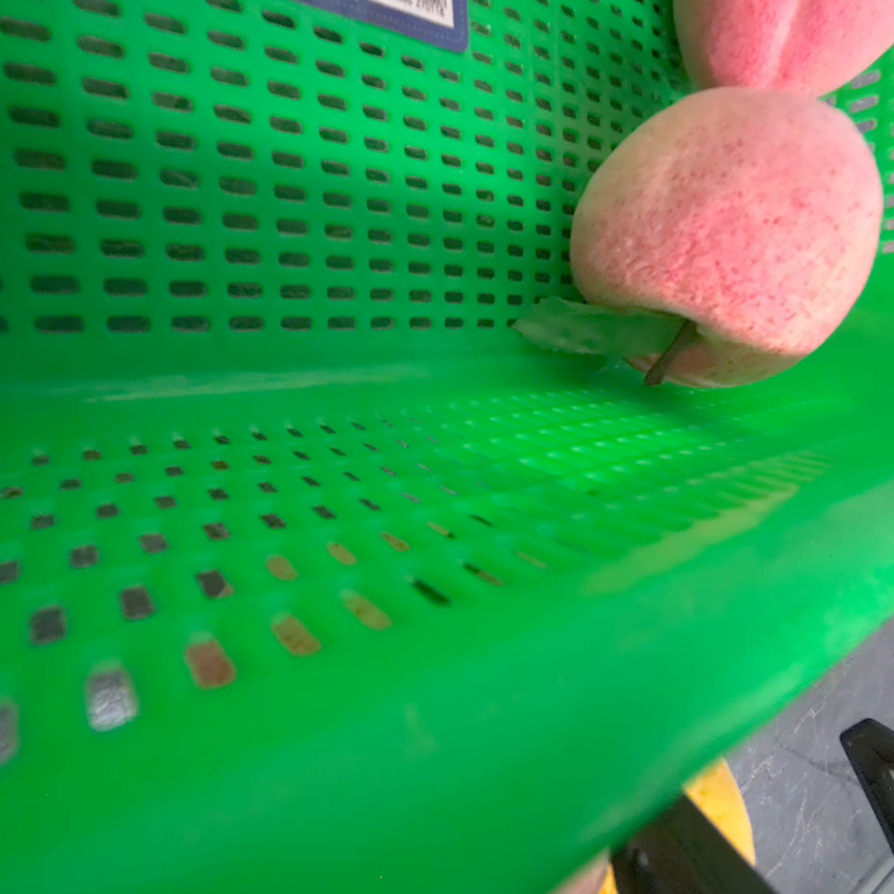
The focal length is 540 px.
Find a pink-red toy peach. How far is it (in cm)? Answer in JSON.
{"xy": [725, 228], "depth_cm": 12.1}
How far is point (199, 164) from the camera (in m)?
0.11
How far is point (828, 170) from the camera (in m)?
0.12
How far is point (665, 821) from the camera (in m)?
0.07
